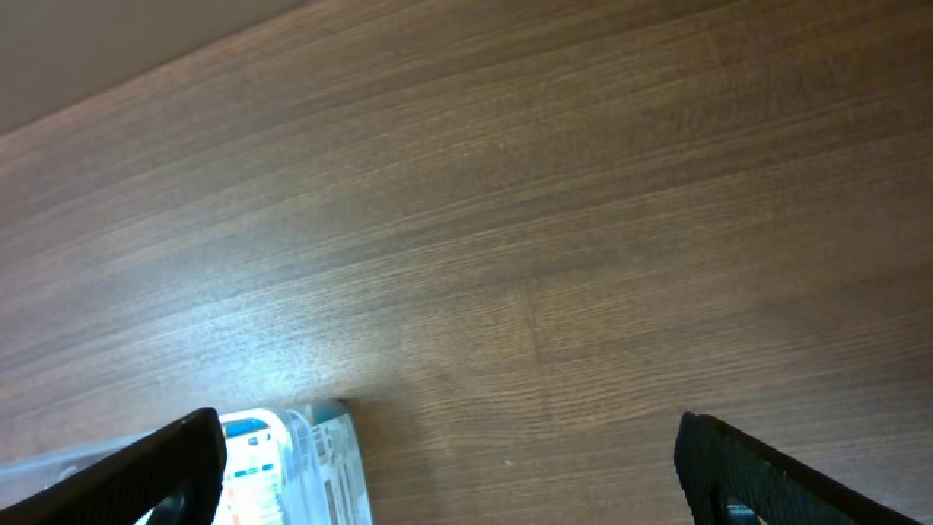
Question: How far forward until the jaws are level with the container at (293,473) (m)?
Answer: Around 0.123 metres

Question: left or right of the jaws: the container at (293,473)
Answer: Left

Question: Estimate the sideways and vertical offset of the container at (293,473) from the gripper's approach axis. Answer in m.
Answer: 0.098 metres to the left / 0.152 metres down

